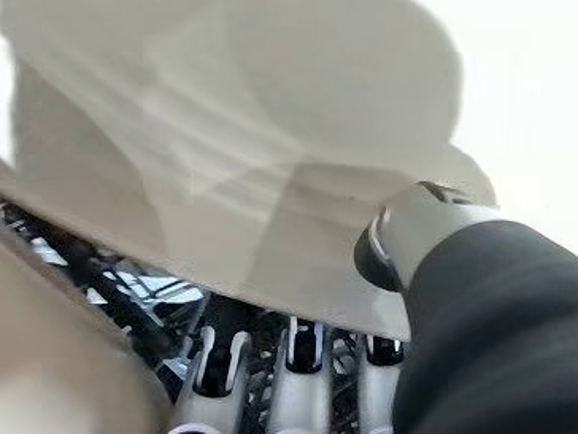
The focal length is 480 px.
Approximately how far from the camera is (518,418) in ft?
0.15

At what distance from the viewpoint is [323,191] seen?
121 mm

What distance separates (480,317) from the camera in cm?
5.5

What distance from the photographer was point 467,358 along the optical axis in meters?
0.05

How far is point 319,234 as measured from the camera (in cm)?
12.2

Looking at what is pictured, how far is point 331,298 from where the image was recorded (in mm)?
120

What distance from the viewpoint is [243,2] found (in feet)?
0.33

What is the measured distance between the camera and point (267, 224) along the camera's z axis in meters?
0.12

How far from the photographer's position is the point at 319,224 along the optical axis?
0.400 feet
